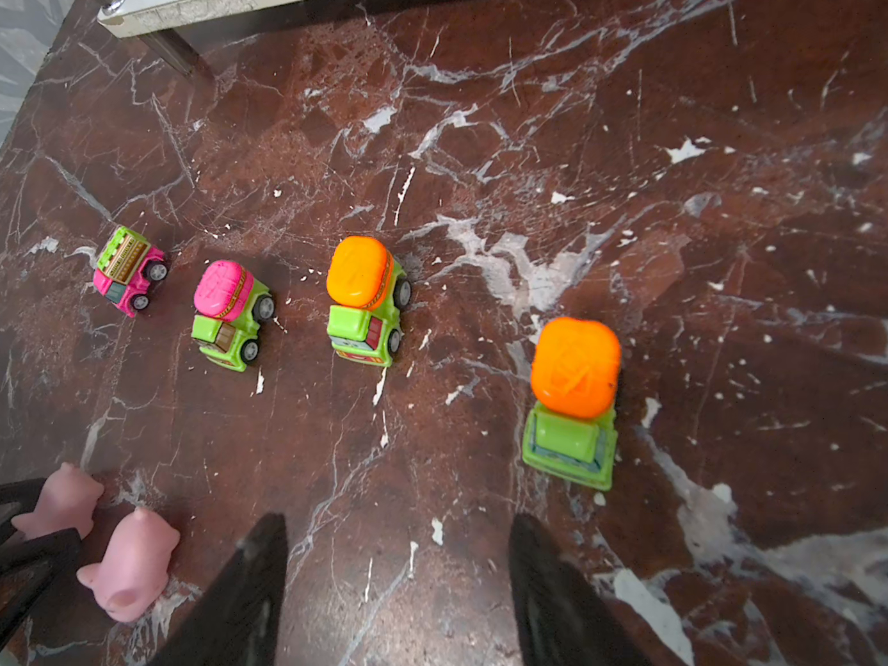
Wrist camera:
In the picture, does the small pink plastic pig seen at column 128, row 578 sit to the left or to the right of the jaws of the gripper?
left
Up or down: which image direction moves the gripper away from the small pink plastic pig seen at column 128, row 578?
up
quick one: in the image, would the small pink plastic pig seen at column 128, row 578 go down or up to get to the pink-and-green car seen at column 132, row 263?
up
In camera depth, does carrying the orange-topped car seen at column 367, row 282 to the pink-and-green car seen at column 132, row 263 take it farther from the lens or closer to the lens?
farther
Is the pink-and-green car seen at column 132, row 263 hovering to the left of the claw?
yes
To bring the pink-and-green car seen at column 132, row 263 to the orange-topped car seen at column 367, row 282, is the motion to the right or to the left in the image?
right
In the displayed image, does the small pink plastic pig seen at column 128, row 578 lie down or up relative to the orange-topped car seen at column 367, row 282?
down
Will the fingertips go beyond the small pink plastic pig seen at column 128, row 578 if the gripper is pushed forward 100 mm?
yes
